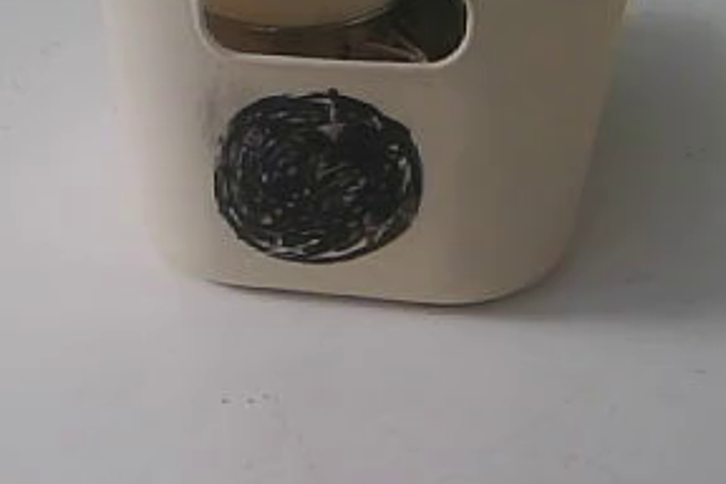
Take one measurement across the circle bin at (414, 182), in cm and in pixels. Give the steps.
Actual size: about 15.1 cm
Opposite edges: (114, 64), (611, 64)
Apparent size = 611 - 114 = 497 px
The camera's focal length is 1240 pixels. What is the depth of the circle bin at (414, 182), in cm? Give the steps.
Depth = focal length * actual size / apparent size = 1240 * 15.1 / 497 = 37.7 cm
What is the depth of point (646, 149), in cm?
50.3
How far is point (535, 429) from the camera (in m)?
0.372
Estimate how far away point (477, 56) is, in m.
0.352
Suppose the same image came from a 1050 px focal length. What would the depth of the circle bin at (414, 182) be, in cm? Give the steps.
Depth = focal length * actual size / apparent size = 1050 * 15.1 / 497 = 31.9 cm
